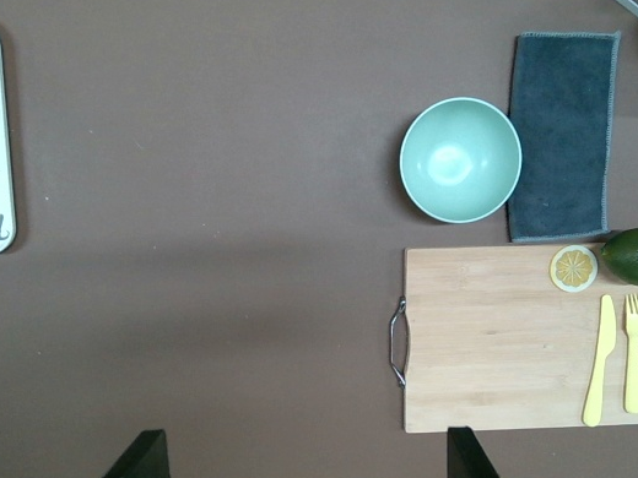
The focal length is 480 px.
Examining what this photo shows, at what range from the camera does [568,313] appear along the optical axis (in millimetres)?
565

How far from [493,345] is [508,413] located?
0.310 feet

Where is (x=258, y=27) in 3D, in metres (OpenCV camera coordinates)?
(-0.067, -0.237, 0.546)

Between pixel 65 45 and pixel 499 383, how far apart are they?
0.646 metres

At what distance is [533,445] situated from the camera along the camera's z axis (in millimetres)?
591

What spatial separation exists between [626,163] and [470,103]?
0.219 meters

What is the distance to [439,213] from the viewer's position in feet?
1.722

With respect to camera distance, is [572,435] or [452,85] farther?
[572,435]

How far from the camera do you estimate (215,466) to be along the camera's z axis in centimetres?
60.2

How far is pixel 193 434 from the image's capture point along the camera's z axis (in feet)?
1.961

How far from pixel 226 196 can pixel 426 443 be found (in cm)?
40.0

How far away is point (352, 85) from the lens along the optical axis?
1.809ft

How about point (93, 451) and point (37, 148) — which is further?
point (93, 451)

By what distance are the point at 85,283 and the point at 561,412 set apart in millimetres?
613

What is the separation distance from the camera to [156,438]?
14.1 cm

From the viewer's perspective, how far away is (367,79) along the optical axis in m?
0.551

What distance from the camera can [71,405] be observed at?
0.595 m

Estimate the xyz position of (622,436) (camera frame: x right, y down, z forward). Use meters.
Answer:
(0.400, 0.261, 0.590)

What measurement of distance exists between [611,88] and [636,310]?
26.9 centimetres

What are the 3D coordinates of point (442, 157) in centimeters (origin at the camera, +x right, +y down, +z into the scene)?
(14.3, -9.4, 54.9)
